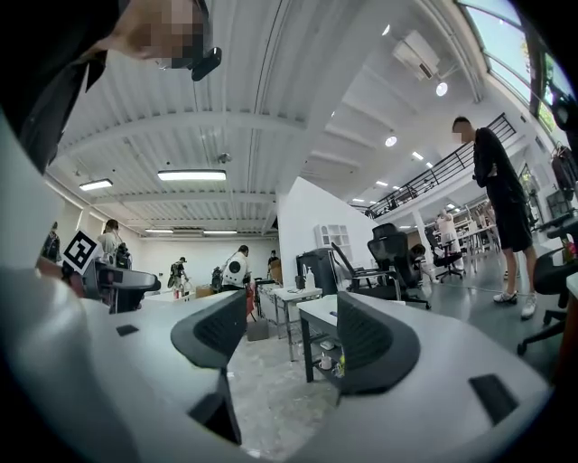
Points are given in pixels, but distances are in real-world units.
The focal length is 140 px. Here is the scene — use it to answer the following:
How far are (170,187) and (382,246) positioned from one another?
405.2 cm

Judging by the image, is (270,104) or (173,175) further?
(173,175)

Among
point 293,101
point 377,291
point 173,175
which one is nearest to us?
point 377,291

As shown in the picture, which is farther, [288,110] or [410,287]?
[288,110]

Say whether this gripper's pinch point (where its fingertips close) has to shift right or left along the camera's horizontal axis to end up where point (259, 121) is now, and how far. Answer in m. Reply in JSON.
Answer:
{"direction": "left", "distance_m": 0.354}

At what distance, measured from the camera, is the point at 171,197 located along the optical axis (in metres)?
2.534

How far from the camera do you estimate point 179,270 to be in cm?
364.9

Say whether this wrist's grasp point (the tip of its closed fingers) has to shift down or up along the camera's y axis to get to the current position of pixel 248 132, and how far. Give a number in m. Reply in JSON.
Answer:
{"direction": "up", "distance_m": 1.379}

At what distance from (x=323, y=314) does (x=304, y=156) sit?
197.2cm

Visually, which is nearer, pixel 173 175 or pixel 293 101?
pixel 293 101

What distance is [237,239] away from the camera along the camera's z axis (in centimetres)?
515.6

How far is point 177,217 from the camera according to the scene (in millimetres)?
3757

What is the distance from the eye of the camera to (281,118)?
1.487 m

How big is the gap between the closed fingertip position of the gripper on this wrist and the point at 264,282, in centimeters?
304.9

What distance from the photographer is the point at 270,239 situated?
551.7 cm

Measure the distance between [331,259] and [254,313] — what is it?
76.07 inches

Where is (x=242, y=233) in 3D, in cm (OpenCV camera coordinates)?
(-189.6, 27.0, 527.6)

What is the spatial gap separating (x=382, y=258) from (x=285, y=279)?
5.334 ft

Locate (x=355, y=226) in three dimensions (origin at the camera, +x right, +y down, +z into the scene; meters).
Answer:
(2.144, -0.015, 4.248)

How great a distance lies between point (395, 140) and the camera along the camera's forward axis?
4026 mm

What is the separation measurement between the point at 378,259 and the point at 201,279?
533.9cm

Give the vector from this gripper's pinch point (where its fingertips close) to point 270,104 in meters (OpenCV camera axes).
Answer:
(-0.229, -1.526, 1.207)

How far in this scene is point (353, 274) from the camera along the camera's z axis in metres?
1.035

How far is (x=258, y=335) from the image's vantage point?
69.74 inches

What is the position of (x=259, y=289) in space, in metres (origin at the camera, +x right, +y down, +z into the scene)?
(-0.570, 1.176, 2.397)

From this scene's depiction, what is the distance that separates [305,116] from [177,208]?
156.34 inches

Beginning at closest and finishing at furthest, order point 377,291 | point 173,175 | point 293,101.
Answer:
point 377,291 < point 293,101 < point 173,175
